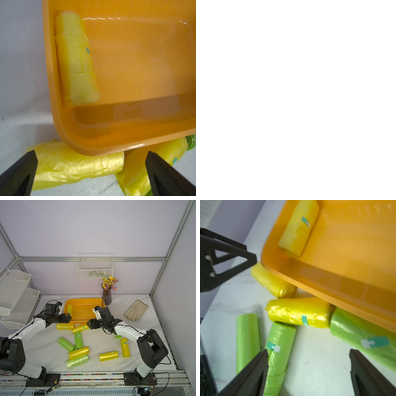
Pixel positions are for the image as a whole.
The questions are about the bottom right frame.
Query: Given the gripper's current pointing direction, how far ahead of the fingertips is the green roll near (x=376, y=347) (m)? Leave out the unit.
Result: 0.032
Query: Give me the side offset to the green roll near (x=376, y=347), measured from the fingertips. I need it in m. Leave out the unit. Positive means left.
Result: -0.080
